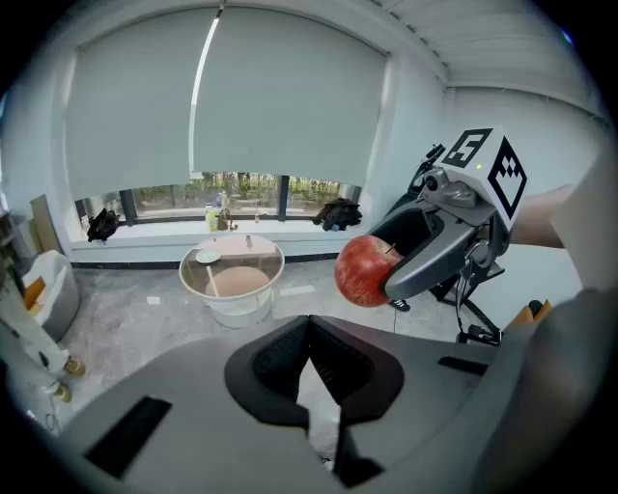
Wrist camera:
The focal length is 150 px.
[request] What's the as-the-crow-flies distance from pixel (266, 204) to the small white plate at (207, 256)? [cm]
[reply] 106 cm
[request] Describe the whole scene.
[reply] The wide-angle view shows a bright room with a shiny grey floor, white walls and large windows mostly covered by pale blinds. A round table stands near the windowsill, where bottles and dark bundles are resting, and a white chair is off to the left. On the right, a grey gripper with a marker cube holds a red fruit, while another gripper's jaws show at the bottom.
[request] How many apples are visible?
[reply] There is one apple.
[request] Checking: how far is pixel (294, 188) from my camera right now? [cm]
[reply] 171 cm
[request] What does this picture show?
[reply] A gripper with black-and-white markers on it holds a red apple in a bright room with a round glass-topped table by the window.
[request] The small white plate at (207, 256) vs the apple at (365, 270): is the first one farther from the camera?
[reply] Yes
